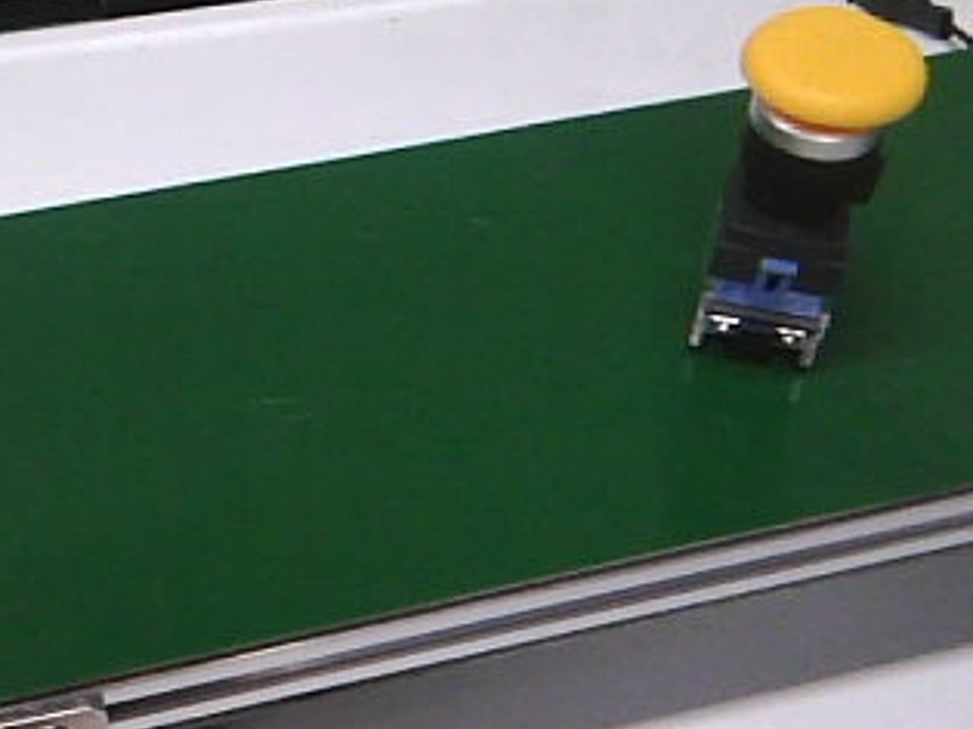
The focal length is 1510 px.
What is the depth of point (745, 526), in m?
0.33
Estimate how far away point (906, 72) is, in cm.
31.0
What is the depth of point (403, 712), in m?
0.39
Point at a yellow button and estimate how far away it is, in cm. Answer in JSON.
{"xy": [829, 66], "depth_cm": 31.2}
